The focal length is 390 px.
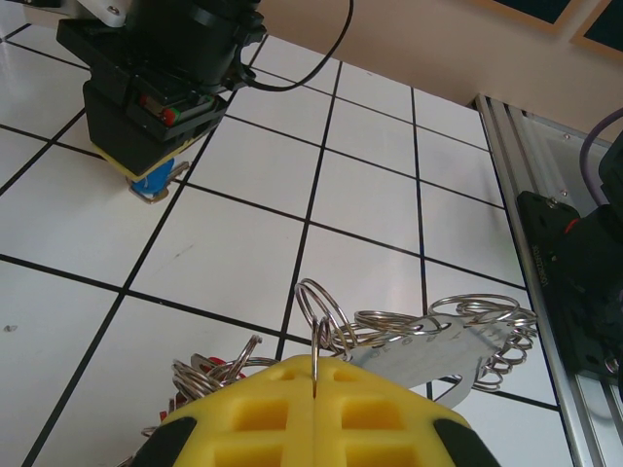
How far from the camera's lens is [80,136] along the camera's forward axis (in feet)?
0.970

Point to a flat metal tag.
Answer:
[458,352]

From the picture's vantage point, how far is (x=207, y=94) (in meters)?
0.215

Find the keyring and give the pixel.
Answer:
(324,309)

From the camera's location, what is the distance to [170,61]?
0.639ft

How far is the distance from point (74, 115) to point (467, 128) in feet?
1.409

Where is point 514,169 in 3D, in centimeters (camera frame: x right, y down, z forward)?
(24.2, -7.8, 45.1)

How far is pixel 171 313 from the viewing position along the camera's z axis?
0.230m

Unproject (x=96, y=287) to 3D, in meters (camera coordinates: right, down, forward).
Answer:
(-0.126, 0.031, 0.227)

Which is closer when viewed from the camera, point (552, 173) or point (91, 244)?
point (91, 244)

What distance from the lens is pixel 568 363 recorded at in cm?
29.1

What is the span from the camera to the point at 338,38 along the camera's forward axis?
52.9cm

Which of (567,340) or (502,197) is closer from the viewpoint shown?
(567,340)

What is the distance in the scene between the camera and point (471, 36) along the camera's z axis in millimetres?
508

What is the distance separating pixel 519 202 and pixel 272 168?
0.266 m

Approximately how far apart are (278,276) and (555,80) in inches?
20.22

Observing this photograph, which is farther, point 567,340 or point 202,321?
point 567,340

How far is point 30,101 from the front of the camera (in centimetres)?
30.4

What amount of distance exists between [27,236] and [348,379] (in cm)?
24.0
